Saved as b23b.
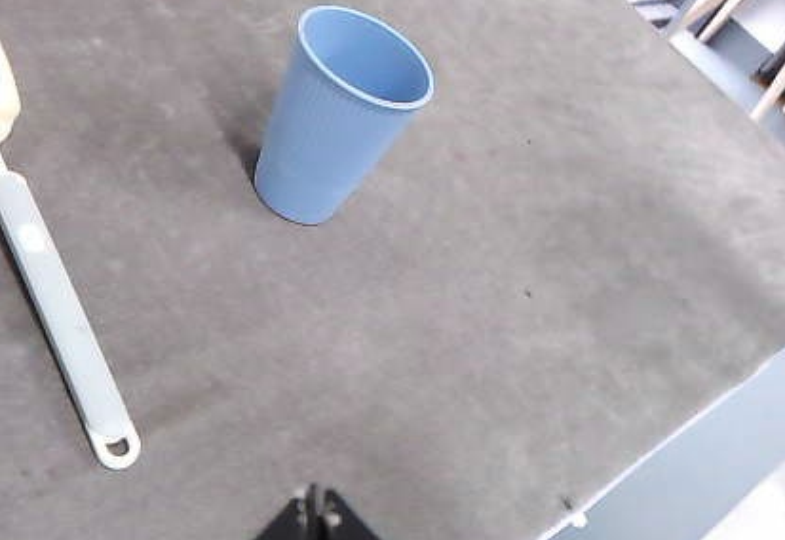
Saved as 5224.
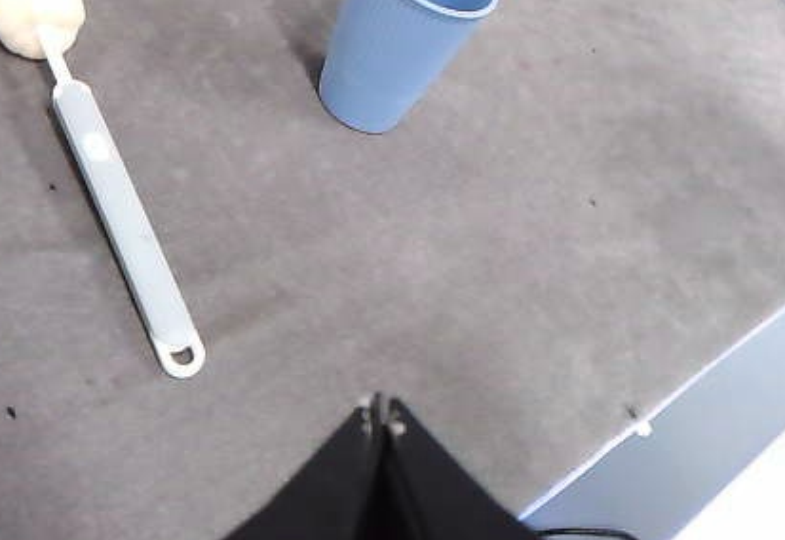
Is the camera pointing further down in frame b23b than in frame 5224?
no
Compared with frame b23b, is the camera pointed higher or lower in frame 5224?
lower
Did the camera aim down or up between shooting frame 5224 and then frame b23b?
up
